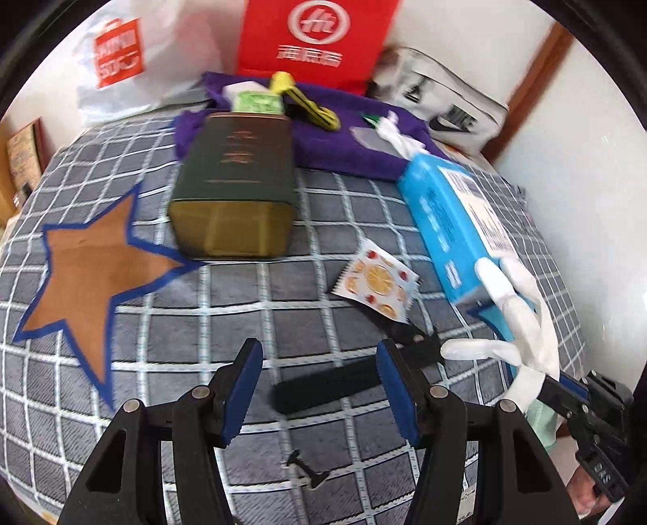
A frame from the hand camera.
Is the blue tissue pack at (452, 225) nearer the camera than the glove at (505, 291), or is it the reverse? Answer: the glove
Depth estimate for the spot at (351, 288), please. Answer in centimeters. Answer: 18.2 centimeters
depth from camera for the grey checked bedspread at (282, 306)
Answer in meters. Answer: 0.168 meters
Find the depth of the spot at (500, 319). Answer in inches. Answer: 8.6 inches
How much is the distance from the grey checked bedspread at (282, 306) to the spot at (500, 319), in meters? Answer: 0.230 meters
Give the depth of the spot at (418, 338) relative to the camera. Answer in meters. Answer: 0.182 meters
